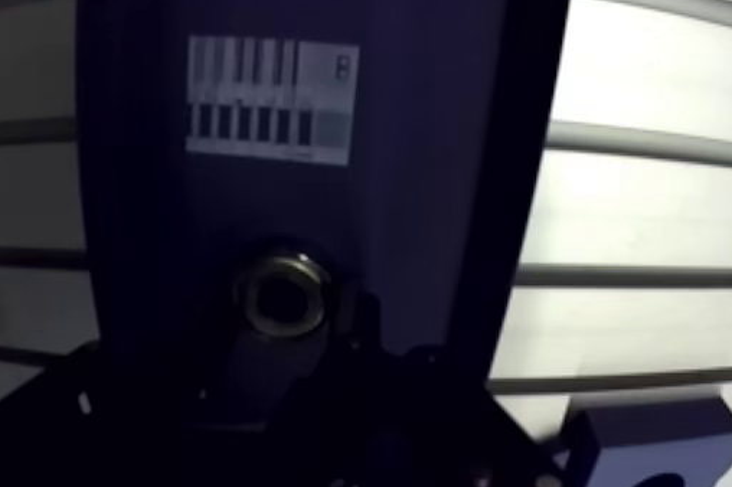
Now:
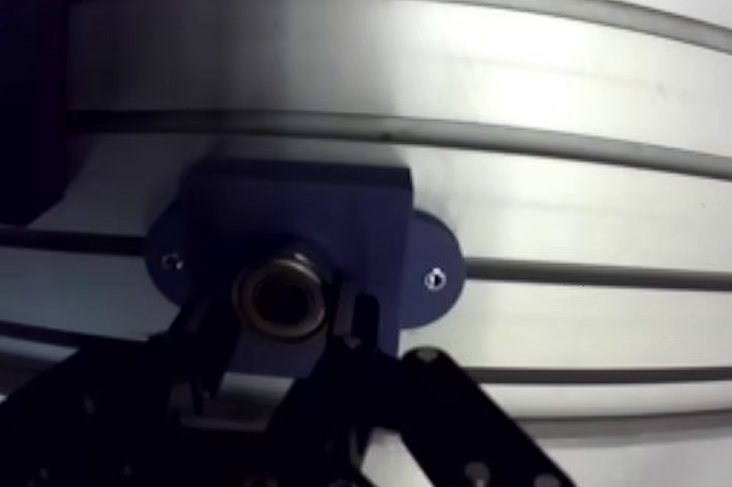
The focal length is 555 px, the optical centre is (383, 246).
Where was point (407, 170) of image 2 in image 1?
[724, 403]
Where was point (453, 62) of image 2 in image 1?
out of view
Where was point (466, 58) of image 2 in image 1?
out of view
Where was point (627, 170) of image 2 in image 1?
out of view
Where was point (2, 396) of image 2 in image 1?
out of view
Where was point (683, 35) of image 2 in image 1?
out of view
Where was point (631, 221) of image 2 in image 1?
out of view
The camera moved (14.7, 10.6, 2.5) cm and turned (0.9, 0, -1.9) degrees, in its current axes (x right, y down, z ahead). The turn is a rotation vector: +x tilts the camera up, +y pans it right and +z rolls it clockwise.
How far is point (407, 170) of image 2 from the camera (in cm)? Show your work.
In image 1: (724, 403)
Lens distortion: too large to triangulate
Estimated depth ≈ 18.5 cm
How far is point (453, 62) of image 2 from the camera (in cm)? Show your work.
In image 1: out of view, so can't triangulate
Estimated depth ≈ 17.5 cm
